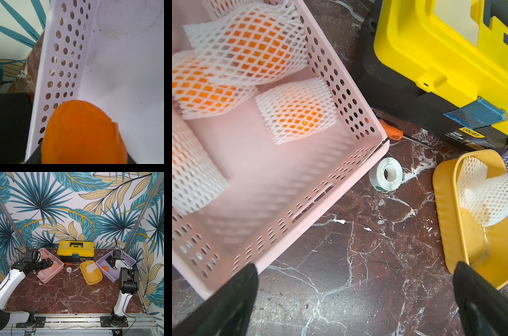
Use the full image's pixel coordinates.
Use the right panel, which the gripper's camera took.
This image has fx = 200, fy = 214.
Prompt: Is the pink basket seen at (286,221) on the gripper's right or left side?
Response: For the pink basket seen at (286,221), it's left.

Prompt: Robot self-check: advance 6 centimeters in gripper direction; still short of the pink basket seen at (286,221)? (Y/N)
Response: Y.

